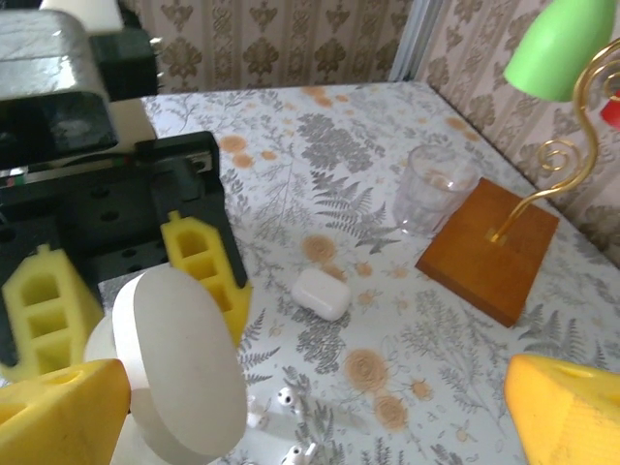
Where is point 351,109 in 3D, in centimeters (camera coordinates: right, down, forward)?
(6.7, -21.3, 66.0)

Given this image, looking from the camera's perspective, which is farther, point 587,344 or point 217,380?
point 587,344

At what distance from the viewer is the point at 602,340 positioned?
1.374 ft

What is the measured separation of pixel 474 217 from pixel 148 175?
0.443 metres

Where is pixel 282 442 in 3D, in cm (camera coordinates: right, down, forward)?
(-2.5, 17.0, 30.4)

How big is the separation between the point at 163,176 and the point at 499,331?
0.388 meters

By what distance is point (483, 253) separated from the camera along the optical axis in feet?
1.496

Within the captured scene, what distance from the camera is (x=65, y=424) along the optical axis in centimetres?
7.2

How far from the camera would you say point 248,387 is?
330 millimetres

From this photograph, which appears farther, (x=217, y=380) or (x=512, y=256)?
(x=512, y=256)

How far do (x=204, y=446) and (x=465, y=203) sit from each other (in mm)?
479

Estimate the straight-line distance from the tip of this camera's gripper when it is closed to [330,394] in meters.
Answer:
0.266

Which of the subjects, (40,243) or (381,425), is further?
(381,425)

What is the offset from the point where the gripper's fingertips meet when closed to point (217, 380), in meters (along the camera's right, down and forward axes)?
(-0.031, 0.011, 0.026)

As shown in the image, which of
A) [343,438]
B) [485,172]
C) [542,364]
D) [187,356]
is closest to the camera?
[542,364]

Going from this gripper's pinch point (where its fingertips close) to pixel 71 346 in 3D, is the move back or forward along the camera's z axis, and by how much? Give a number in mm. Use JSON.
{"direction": "forward", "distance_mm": 30}

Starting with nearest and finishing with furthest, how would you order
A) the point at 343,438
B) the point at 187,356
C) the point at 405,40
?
1. the point at 187,356
2. the point at 343,438
3. the point at 405,40

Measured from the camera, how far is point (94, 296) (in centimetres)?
15.3

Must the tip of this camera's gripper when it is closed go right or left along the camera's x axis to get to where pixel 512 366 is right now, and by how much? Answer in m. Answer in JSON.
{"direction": "right", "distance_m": 0.048}

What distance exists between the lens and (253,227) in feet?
1.476

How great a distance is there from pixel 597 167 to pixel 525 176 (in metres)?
0.113

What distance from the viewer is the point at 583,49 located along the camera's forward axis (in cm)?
37.3

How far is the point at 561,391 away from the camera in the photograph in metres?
0.074

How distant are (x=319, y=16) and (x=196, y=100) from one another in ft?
0.922

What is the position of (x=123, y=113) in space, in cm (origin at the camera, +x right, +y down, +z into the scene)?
(-7.0, -4.4, 14.0)

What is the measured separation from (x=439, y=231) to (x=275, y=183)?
0.724 feet

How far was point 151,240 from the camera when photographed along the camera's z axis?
0.181 metres
